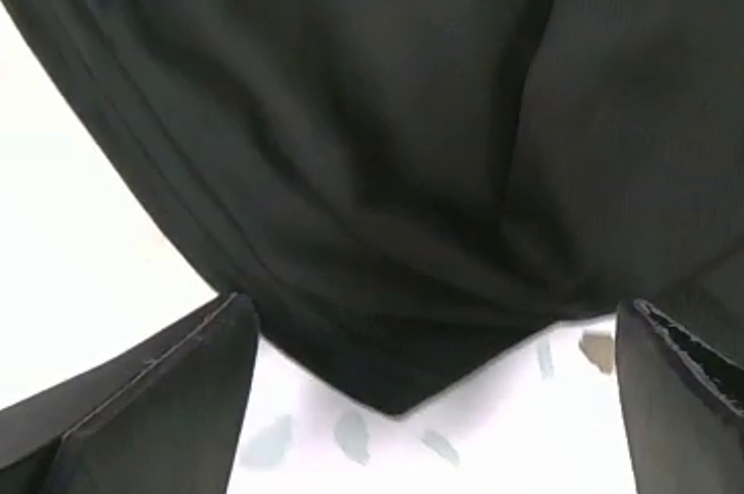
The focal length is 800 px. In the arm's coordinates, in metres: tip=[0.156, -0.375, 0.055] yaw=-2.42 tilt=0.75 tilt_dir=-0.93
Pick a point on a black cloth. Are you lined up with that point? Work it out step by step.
Black cloth: at (479, 15)
Spot straight below the gripper: (428, 280)
Error right in the picture ≈ 0.011 m
Error up in the picture ≈ 0.060 m
Picture right, in the arm's axes = (cos(yaw), sin(yaw)) = (cos(-2.42), sin(-2.42)) = (-0.751, -0.661)
Picture up, in the arm's axes = (-sin(yaw), cos(yaw)) = (0.661, -0.751)
Move = error right × picture right + error up × picture up = 0.011 × (-0.751, -0.661) + 0.060 × (0.661, -0.751) = (0.031, -0.052) m
New position = tip + move = (0.156, -0.375) + (0.031, -0.052) = (0.187, -0.427) m
Distance to move = √(0.031² + (-0.052)²) = 0.061 m
Lined up (within 0.02 m)? 0.061 ≥ 0.02, so no
